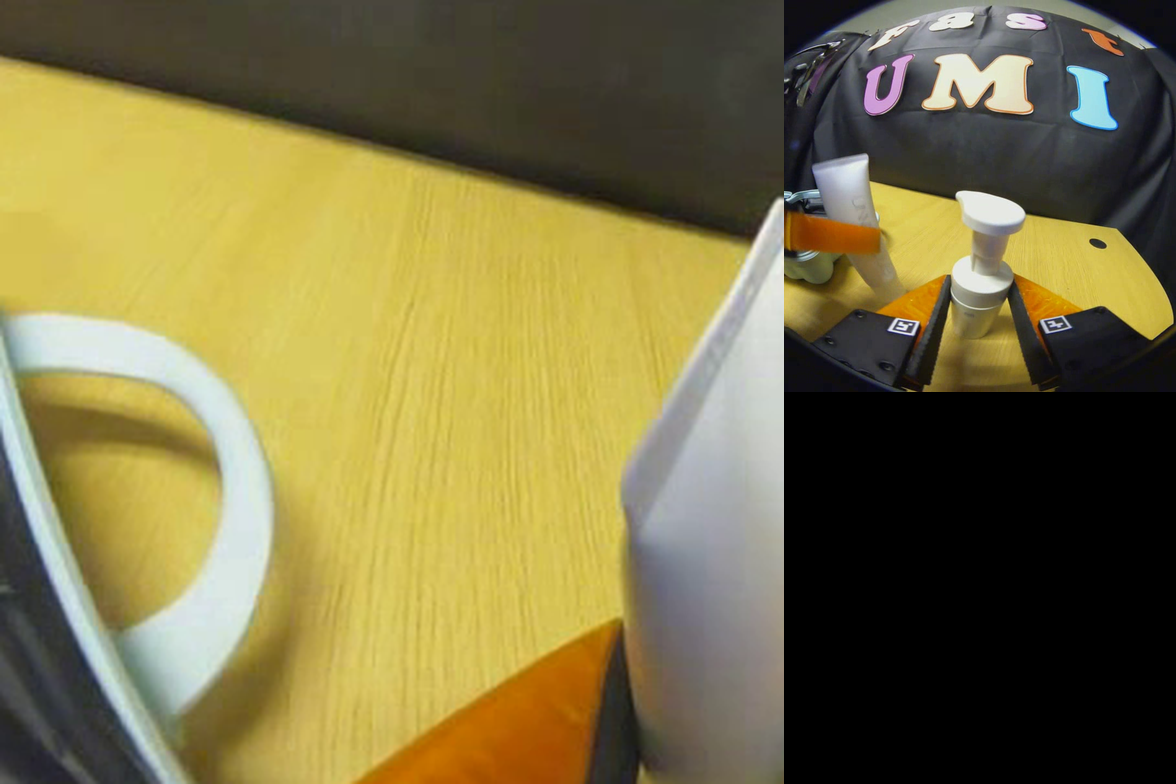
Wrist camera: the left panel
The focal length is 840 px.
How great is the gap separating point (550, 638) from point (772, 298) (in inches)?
8.04

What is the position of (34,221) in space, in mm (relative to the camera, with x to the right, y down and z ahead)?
(-190, -85, 390)

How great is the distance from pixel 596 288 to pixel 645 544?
0.368 m

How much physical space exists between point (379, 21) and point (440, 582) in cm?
35.9

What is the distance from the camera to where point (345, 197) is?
1.525 ft

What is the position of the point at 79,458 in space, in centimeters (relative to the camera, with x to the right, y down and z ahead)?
(-11.4, 2.9, 28.1)

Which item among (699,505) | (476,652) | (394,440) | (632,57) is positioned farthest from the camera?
(632,57)

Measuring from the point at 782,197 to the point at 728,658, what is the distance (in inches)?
18.18

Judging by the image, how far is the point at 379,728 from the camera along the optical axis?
0.228 meters

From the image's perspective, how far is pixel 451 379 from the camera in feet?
1.189

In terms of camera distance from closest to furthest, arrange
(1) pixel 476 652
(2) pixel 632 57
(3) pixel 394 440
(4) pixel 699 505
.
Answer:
1. (4) pixel 699 505
2. (1) pixel 476 652
3. (3) pixel 394 440
4. (2) pixel 632 57

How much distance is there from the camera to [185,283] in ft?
1.244

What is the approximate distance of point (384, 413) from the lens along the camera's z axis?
0.339m

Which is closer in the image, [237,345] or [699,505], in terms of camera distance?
[699,505]

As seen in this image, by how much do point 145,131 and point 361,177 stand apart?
0.466ft

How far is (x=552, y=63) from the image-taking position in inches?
17.52

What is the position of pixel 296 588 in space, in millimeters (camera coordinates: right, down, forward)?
(-35, 71, 263)

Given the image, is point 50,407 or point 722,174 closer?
point 50,407

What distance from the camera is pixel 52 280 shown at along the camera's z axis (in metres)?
0.362

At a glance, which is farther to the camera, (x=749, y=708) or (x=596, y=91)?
(x=596, y=91)

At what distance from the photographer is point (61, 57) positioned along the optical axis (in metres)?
0.505

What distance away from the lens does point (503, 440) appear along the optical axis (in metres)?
0.338

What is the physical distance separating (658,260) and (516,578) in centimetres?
28.6
